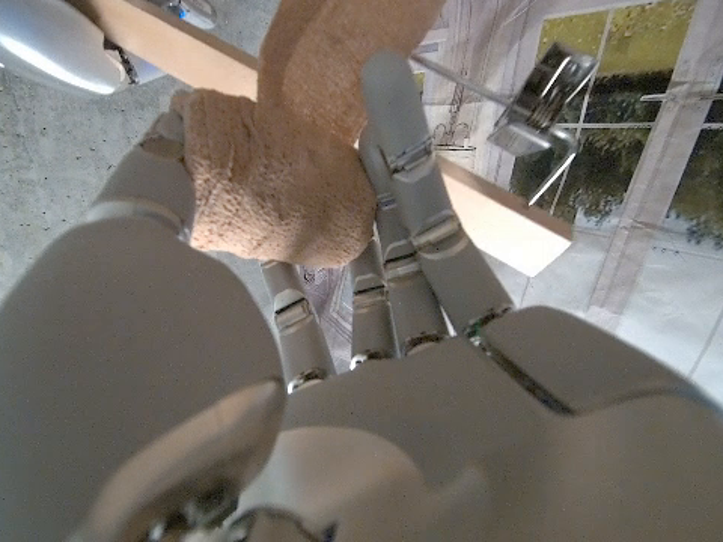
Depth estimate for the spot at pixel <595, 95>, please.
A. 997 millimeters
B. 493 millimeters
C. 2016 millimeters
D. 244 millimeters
B

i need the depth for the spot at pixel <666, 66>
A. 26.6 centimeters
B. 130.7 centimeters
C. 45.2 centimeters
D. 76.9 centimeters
C

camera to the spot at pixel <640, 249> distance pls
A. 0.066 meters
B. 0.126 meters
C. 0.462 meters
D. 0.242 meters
C

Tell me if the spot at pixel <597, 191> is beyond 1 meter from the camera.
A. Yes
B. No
B

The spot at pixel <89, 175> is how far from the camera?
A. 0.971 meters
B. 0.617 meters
B

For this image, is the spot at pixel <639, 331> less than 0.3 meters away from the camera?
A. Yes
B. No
B

